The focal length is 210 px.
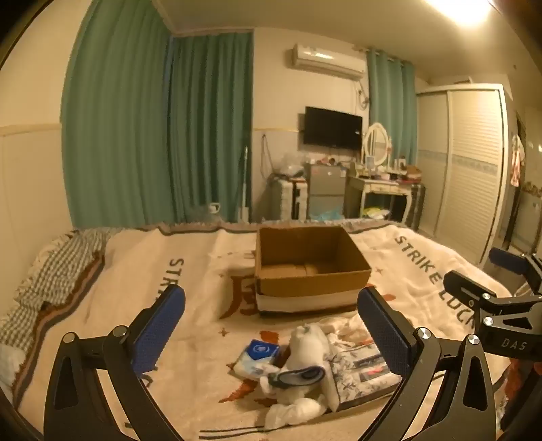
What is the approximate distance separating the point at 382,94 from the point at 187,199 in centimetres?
271.5

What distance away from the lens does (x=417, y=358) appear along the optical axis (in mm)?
51

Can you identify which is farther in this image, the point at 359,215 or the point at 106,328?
the point at 359,215

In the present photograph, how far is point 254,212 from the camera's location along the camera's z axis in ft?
7.76

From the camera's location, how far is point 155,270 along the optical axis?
0.49m

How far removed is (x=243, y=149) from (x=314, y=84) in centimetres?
112.5

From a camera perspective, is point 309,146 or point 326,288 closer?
point 326,288

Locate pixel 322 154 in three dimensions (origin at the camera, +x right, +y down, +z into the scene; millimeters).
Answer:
(610, -823, 2193)

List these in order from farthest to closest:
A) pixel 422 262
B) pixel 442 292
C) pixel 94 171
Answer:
pixel 94 171 > pixel 422 262 > pixel 442 292

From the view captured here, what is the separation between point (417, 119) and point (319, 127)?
1.59 metres

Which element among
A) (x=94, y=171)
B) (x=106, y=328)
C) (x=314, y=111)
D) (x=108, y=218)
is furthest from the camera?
(x=314, y=111)

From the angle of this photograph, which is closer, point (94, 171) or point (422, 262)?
point (422, 262)

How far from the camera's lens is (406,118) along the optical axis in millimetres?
2061

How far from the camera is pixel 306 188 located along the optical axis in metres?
1.91

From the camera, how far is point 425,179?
2163 mm

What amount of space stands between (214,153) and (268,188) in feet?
2.31

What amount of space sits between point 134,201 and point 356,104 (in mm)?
2508

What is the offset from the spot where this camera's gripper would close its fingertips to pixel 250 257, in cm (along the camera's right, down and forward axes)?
(-4.8, 4.4, 43.3)

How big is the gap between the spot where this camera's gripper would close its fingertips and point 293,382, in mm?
175

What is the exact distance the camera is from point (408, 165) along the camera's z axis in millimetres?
2094

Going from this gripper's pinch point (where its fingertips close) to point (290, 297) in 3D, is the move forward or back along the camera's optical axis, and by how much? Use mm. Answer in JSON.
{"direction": "forward", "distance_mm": 227}

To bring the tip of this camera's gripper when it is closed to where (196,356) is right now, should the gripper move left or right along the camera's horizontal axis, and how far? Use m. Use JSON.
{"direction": "left", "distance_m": 0.124}

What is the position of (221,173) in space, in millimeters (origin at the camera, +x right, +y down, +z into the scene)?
(-508, -591, 2197)

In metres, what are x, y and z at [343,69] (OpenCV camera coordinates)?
(0.850, -1.793, 1.751)

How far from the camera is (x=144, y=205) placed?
1.47m

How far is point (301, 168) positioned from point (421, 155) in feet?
6.05

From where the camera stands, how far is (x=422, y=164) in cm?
217.9
